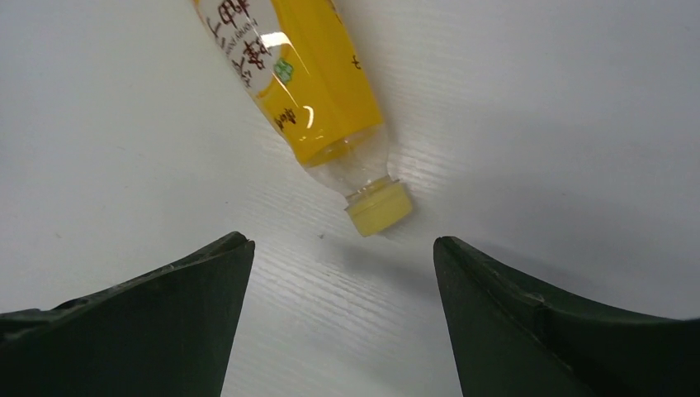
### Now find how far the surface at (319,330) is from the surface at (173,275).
0.135 m.

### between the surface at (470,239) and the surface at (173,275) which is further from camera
The surface at (470,239).

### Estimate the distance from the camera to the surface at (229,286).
0.122 m.

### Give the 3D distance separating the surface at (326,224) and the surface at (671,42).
0.193 m.

